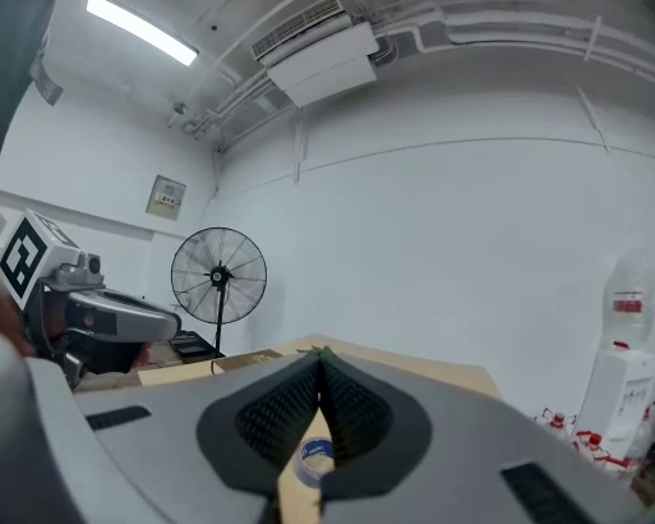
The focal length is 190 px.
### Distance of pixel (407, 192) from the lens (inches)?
roughly 47.0 in

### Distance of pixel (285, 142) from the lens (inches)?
roughly 77.2 in

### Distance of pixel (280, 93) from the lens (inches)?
roughly 71.8 in

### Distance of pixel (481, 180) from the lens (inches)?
roughly 37.5 in

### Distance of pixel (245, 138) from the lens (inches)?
roughly 93.7 in

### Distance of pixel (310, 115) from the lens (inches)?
roughly 72.9 in

